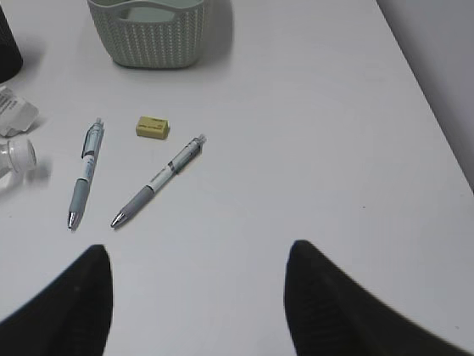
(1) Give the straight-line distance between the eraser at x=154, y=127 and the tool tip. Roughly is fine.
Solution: The eraser at x=154, y=127 is 36cm away.
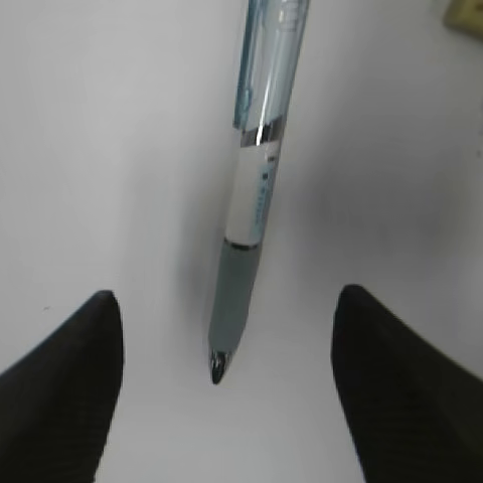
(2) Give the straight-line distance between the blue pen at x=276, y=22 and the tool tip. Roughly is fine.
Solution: The blue pen at x=276, y=22 is 9cm away.
